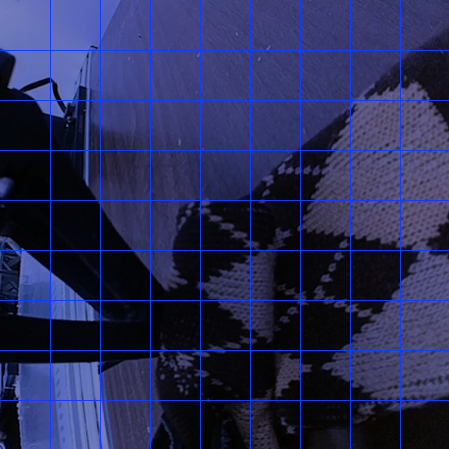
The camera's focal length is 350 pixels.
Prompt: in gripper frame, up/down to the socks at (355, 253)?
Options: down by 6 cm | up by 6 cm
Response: up by 6 cm

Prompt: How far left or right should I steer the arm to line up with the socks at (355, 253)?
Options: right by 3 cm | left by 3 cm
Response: right by 3 cm

